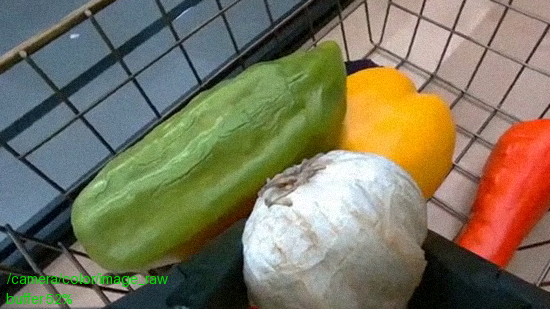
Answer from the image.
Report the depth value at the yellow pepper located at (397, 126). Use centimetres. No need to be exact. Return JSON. {"result_cm": 18}
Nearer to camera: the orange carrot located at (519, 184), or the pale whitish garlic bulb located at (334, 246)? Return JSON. {"result": "pale whitish garlic bulb"}
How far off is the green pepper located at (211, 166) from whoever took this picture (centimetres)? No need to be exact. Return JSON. {"result_cm": 14}
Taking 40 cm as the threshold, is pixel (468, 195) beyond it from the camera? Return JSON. {"result": false}
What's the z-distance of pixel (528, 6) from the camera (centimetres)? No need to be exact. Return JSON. {"result_cm": 31}
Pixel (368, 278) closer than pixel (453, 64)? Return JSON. {"result": true}
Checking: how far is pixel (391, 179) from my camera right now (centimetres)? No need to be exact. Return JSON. {"result_cm": 8}
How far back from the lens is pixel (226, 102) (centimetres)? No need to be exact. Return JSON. {"result_cm": 15}
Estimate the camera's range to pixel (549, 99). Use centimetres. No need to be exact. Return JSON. {"result_cm": 26}
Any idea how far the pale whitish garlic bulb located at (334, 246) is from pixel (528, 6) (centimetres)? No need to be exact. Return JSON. {"result_cm": 35}
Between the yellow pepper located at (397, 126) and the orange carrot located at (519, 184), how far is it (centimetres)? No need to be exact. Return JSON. {"result_cm": 8}
